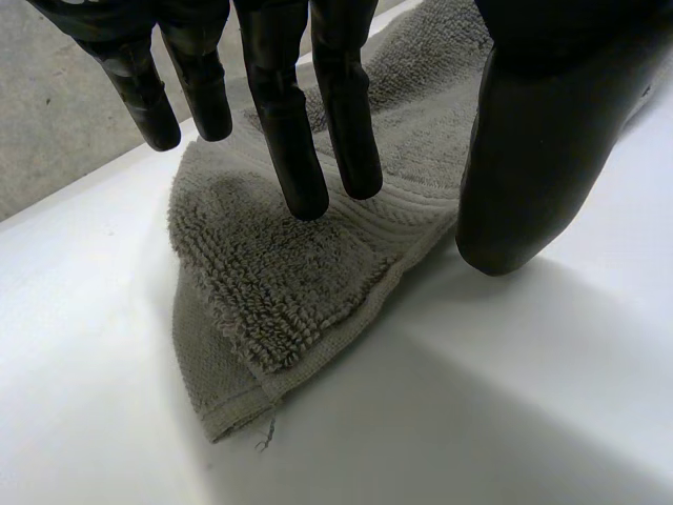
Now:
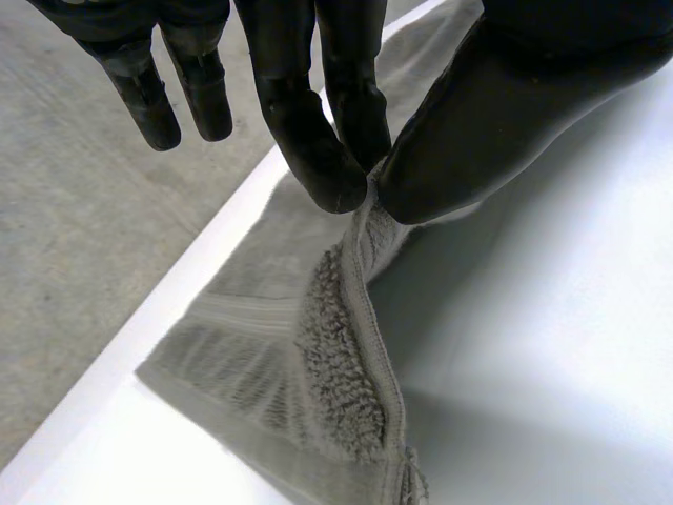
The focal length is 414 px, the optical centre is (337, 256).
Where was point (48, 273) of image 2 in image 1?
[56, 76]
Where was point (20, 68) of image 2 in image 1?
out of view
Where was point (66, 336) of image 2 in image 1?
[56, 145]
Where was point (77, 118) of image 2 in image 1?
out of view
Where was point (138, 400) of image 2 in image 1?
[75, 215]
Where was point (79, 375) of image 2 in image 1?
[58, 187]
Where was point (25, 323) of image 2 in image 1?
[20, 116]
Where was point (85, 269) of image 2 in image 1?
[94, 89]
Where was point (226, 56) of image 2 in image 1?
out of view
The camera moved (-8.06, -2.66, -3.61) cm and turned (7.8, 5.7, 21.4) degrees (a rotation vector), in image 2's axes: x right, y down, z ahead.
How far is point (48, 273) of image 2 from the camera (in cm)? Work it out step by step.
In image 1: (56, 76)
Lens distortion: small
Corrected for the turn = (56, 76) rotated by (-7.8, -5.7, -21.4) degrees = (-37, 252)
Parallax in x = -37 - 48 = -85 px
Pixels from centre = -37 - 337 = -374 px
Depth = (focal length * move right - pixels from centre * move ahead) / parallax = (414 * (-8.06) - (-374) * (-3.61)) / (-85) = (-3336.84 - 1350.14) / (-85) = -4686.98 / (-85) = 55.1 cm
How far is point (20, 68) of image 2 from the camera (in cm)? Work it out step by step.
In image 1: out of view, so can't triangulate
Depth by eye: about 53.8 cm
